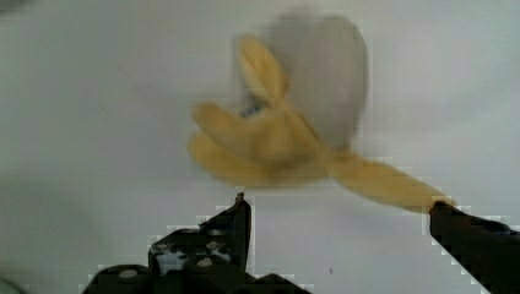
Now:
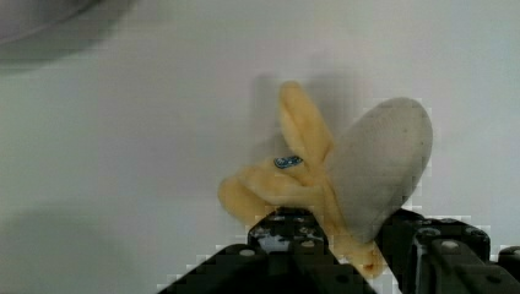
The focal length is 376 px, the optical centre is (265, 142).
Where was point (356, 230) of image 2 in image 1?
moved
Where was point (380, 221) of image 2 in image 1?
moved
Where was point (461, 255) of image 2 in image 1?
on the gripper
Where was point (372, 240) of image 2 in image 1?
moved
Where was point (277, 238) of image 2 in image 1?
on the gripper
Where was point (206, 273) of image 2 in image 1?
on the gripper
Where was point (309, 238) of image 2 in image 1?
on the gripper
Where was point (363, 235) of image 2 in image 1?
moved
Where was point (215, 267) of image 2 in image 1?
on the gripper
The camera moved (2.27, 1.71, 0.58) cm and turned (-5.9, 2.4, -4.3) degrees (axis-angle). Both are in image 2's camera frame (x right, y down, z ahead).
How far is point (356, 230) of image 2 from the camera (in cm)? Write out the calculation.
Match in image 1: it moved, so can't triangulate
Depth by eye: about 14.9 cm
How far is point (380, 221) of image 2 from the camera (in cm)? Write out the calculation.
Match in image 1: it moved, so can't triangulate
Depth by eye: about 14.6 cm
